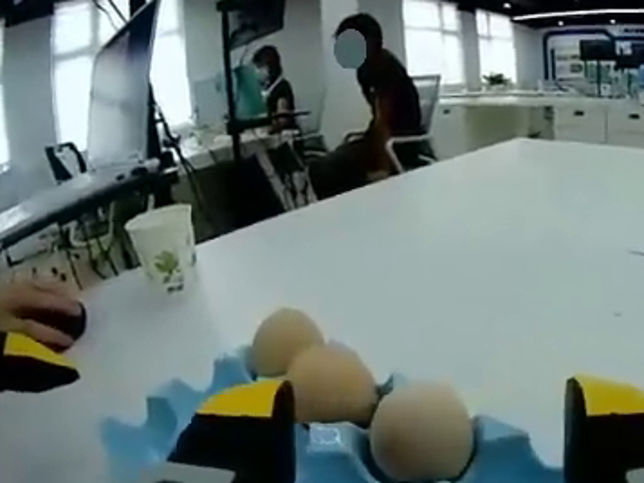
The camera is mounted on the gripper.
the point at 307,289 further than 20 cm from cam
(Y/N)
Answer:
Y
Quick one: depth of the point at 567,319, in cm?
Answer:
22.1 cm, roughly.
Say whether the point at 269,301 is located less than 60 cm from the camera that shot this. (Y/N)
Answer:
Y
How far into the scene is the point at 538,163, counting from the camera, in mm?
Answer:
The depth is 634 mm.
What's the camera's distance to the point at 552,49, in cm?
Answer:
I'd say 447.8 cm.
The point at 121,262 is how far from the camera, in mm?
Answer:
Its depth is about 2178 mm.
